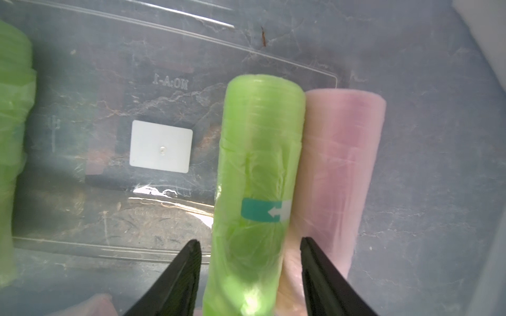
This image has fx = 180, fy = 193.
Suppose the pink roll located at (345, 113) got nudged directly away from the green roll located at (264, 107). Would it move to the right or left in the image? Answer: right
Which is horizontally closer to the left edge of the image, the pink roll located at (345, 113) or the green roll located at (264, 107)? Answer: the green roll
